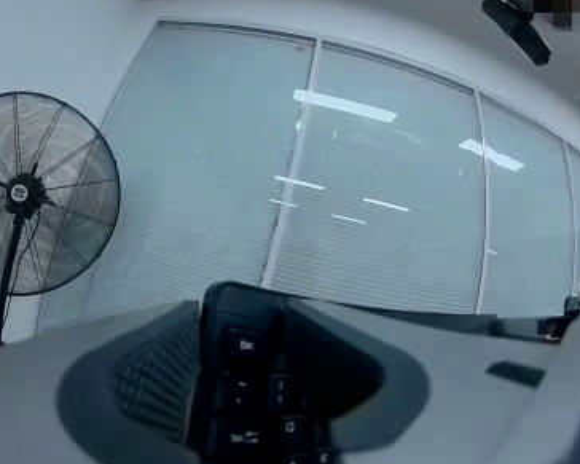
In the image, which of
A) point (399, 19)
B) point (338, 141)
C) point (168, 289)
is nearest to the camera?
point (168, 289)

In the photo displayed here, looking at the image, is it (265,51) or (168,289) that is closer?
(168,289)

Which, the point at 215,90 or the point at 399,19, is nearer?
the point at 215,90

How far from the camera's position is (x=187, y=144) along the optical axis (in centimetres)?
106.8

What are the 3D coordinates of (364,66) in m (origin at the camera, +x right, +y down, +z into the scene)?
(0.487, -0.969, 1.238)

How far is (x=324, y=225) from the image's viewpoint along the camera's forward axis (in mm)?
1112

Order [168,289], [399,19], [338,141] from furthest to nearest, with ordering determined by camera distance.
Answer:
[399,19]
[338,141]
[168,289]

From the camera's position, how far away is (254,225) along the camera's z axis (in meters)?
1.076

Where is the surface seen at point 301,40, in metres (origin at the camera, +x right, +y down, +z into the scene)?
(0.120, -1.168, 1.214)

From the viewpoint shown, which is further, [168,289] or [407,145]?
[407,145]

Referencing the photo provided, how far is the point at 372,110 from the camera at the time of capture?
1.206 m

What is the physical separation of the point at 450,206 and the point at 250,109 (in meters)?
1.172

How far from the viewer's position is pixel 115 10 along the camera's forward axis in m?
0.888

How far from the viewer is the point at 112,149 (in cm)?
101.4

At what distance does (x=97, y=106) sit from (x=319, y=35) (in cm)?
144.3

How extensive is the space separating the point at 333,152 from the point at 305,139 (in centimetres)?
15.6

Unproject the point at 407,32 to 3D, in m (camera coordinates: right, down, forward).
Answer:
(0.912, -1.358, 1.322)

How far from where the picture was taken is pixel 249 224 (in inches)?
42.29

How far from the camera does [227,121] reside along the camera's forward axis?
3.623 feet

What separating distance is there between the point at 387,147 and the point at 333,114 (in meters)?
0.333

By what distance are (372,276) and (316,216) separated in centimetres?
37.7

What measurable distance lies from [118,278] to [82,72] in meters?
1.202

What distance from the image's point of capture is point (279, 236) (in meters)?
1.080
